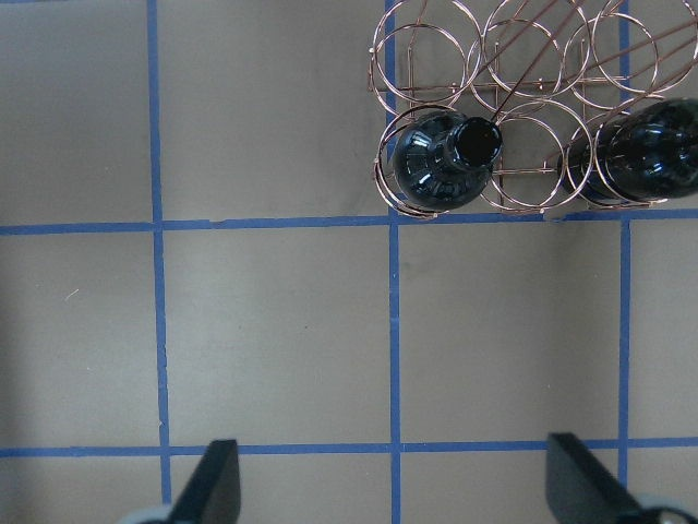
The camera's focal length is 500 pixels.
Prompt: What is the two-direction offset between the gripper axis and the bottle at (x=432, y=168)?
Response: right 1.6 inches, up 4.1 inches

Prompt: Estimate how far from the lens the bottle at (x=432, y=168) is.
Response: 13.2 inches

